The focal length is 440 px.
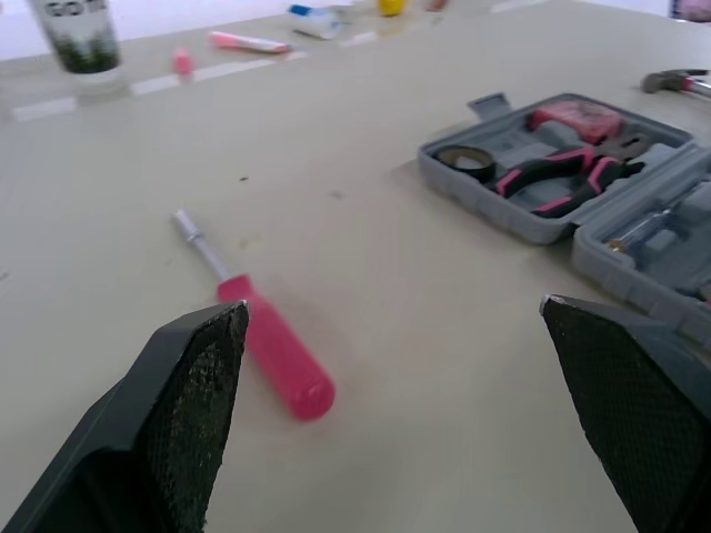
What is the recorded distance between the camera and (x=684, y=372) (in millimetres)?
63

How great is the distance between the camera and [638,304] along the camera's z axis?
8.33 inches

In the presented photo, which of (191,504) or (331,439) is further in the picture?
(331,439)

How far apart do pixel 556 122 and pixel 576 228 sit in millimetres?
143

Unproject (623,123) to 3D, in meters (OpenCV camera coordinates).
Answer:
(0.213, -0.119, 0.352)

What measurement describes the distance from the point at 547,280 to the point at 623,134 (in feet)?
0.670

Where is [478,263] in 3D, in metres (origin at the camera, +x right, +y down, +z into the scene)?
(0.064, -0.003, 0.238)

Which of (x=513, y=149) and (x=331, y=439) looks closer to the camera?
(x=331, y=439)

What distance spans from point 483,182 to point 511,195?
0.021m

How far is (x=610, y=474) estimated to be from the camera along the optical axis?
0.078 m

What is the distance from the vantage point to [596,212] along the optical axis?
25.2 centimetres

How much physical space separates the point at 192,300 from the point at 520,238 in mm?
184

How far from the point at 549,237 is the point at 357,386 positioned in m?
0.143

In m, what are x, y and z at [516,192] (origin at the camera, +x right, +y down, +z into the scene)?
(0.101, -0.050, 0.282)

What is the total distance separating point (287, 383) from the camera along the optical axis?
17.5cm

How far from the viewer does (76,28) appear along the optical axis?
0.399 metres

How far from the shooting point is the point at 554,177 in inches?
11.64

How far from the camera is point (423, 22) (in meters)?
0.657

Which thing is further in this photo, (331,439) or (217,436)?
(331,439)

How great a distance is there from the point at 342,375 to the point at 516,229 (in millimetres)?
140

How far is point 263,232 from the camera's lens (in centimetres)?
25.8

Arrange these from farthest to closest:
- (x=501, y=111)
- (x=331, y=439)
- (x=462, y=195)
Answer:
1. (x=501, y=111)
2. (x=462, y=195)
3. (x=331, y=439)

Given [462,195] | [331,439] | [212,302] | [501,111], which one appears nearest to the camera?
[331,439]
